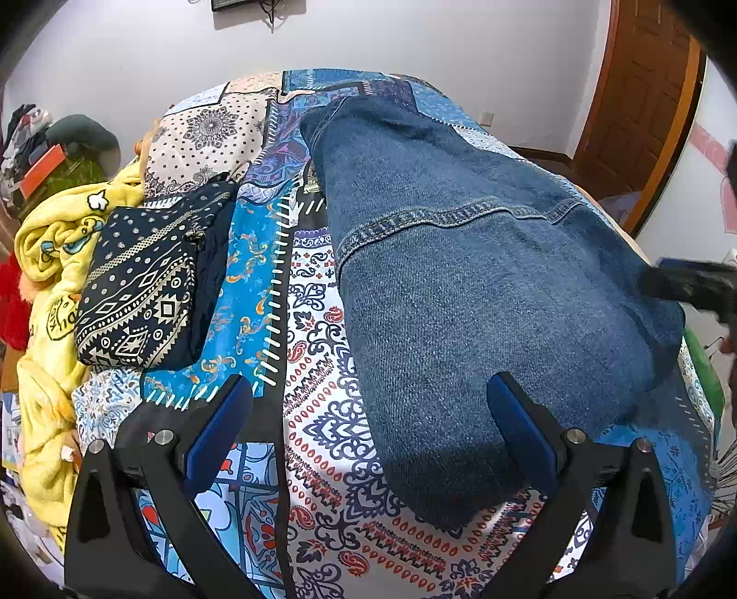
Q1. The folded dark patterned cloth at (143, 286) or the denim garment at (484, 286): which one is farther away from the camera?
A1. the folded dark patterned cloth

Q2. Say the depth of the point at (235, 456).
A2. 5.6 in

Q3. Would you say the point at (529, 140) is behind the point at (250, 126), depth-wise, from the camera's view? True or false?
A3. true

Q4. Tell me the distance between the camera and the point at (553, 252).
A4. 5.9 in

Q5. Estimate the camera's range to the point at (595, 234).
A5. 6.6 in

